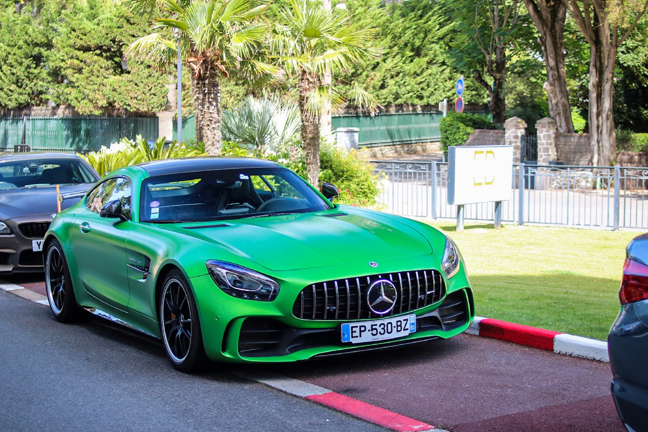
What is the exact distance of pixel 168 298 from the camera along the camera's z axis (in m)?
6.62

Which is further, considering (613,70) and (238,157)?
(613,70)

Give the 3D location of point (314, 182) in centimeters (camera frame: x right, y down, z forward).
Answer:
(-21, -71, 1884)

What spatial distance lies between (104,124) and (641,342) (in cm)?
3986

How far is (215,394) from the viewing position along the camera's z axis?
19.4ft

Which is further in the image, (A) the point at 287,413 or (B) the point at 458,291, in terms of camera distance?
(B) the point at 458,291

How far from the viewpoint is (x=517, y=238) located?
15.8 m

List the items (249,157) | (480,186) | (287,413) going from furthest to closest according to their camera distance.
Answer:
(480,186) > (249,157) > (287,413)

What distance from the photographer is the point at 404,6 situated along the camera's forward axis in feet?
172

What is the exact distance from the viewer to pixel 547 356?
6.71 m

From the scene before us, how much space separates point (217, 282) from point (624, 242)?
10913mm

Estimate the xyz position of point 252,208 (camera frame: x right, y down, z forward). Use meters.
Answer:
(-0.62, -0.06, 7.54)

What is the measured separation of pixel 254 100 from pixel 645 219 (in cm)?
1001

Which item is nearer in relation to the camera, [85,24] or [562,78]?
[562,78]

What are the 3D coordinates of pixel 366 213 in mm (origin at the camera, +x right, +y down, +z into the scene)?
(373, -24, 7638)

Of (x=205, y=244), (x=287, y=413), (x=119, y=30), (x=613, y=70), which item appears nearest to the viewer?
(x=287, y=413)

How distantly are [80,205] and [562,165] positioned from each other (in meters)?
11.1

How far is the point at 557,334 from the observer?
6.86 m

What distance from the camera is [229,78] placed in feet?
67.8

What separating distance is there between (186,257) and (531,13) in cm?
2750

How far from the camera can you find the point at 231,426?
5171 millimetres

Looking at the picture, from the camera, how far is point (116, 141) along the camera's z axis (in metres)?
40.8

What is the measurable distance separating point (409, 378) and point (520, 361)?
97cm
